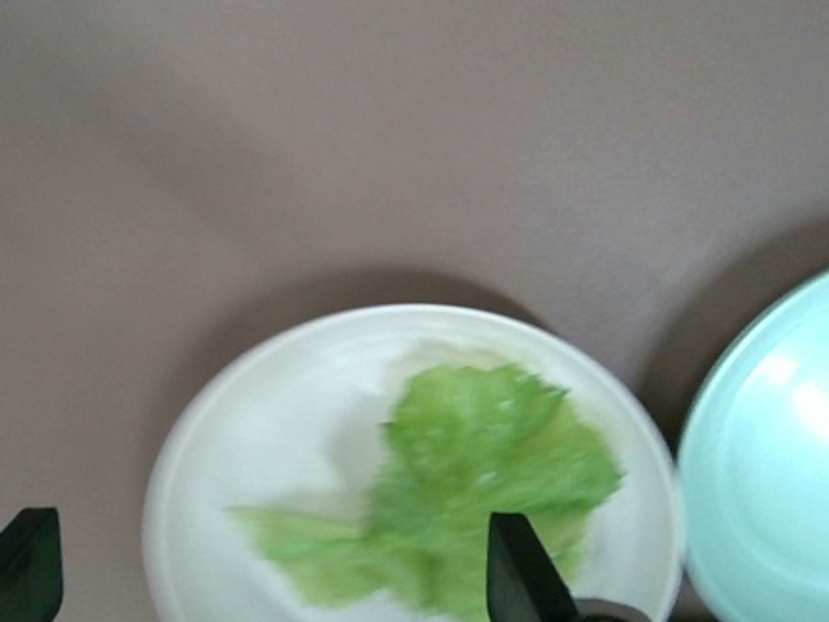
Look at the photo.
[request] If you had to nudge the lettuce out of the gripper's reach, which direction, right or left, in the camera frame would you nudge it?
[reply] Right.
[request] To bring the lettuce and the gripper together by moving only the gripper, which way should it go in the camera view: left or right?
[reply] Right.
